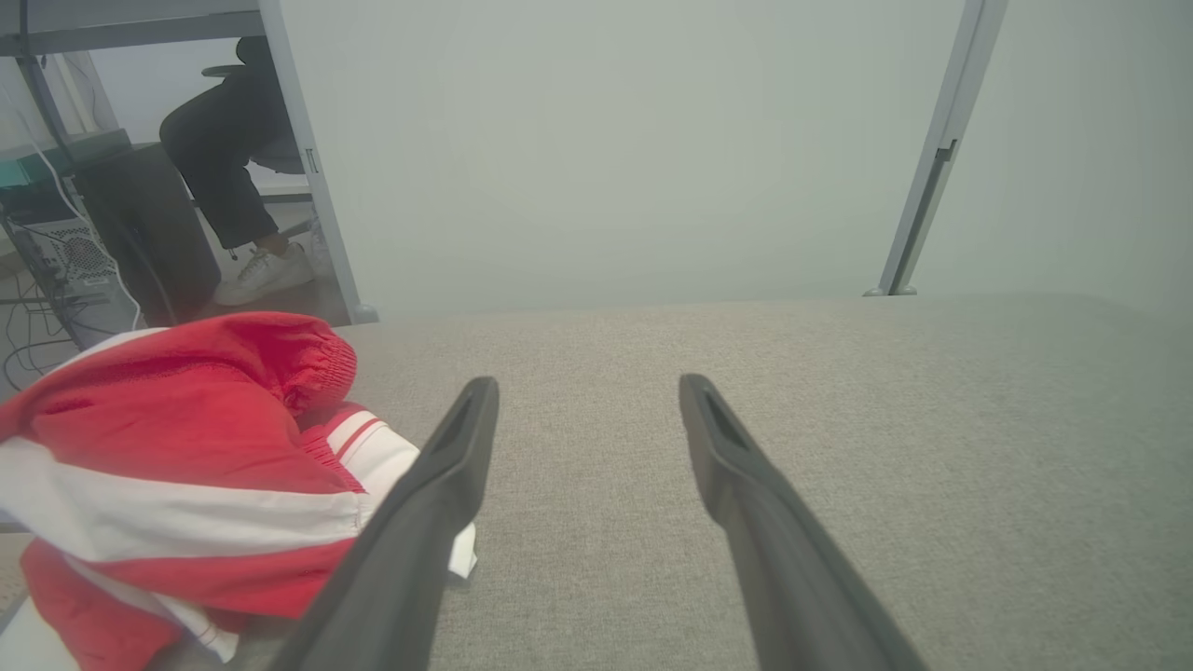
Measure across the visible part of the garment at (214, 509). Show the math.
Actual size ≈ 14.4 cm
Edge pixels: (108, 341), (281, 615)
Apparent size = √((281 − 108)² + (615 − 341)²) = 324 px
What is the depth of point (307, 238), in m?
1.682
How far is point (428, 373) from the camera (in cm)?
39.9
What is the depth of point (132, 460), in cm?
17.4
